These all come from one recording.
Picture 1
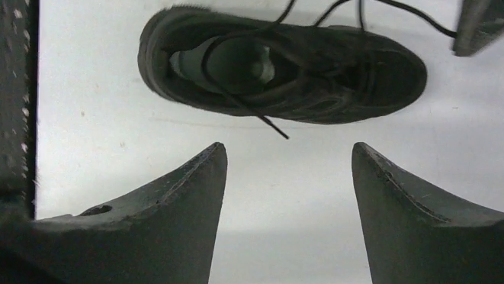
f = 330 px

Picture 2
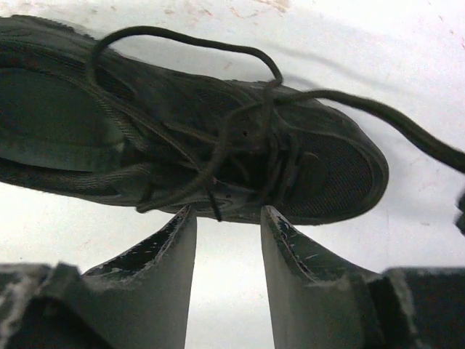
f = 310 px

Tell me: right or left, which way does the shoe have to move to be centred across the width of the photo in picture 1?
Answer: Left.
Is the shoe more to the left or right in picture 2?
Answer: Left.
